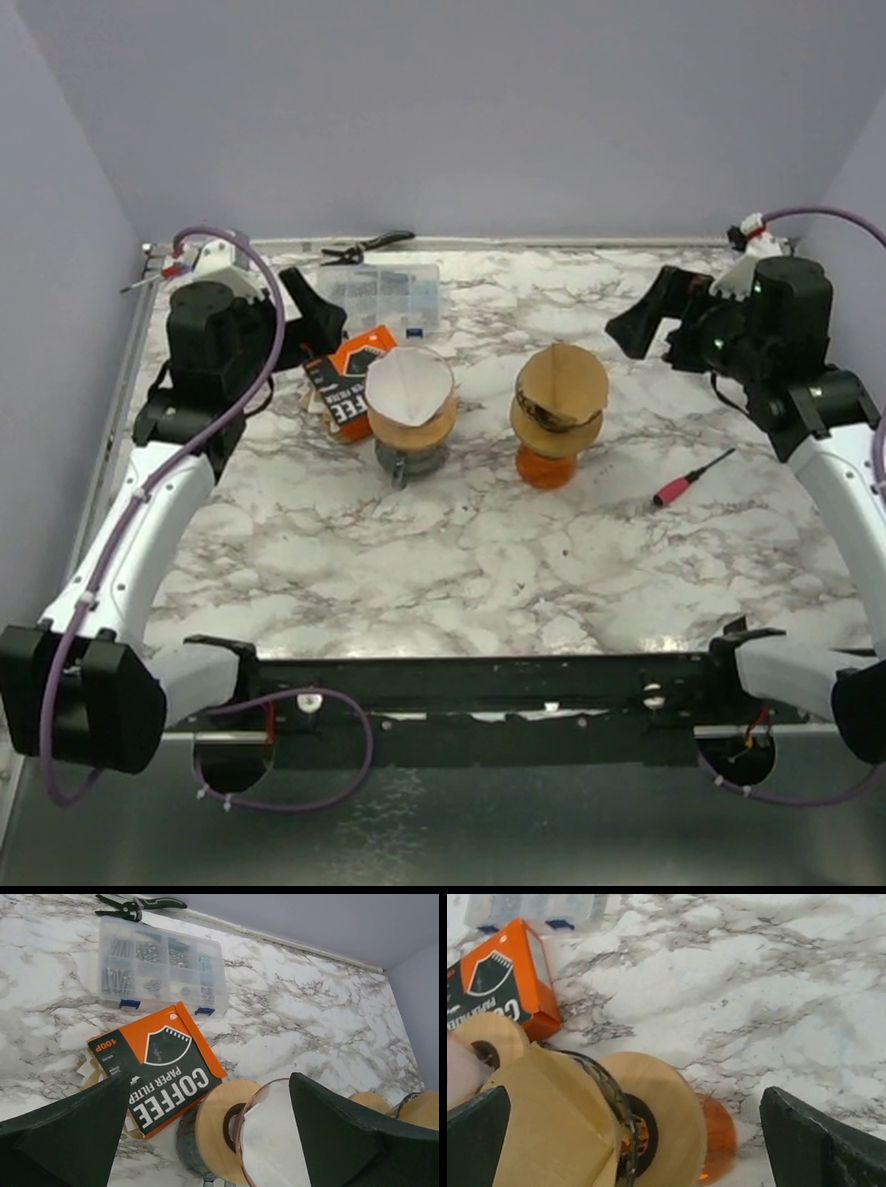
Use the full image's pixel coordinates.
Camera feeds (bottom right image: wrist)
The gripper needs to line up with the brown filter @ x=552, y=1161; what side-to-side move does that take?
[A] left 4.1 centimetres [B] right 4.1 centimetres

A

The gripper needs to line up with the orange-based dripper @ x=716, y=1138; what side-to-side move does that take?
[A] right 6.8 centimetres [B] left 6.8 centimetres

A

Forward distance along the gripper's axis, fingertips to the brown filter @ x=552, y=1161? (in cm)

1.0 centimetres

